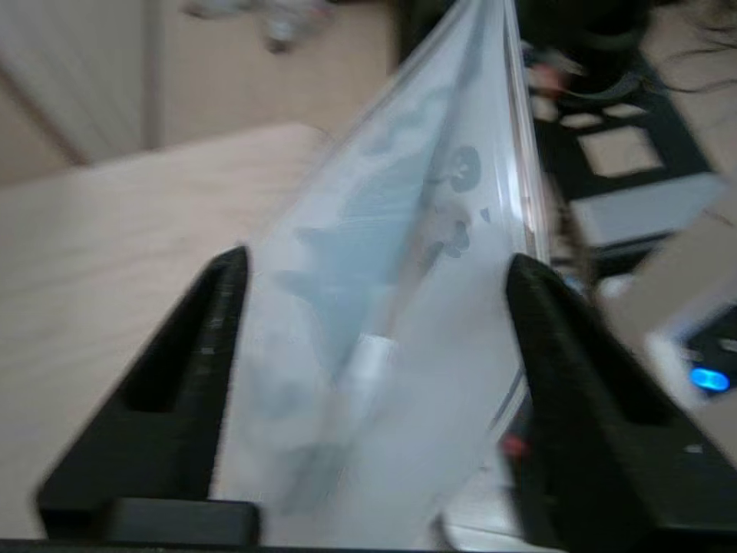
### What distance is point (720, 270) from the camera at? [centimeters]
Somewhere near 31.1 cm.

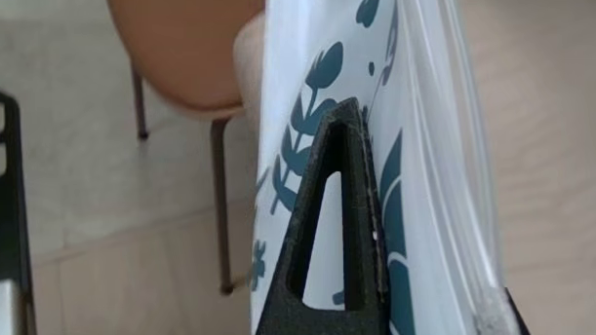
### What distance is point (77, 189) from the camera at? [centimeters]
Somewhere near 128.1 cm.

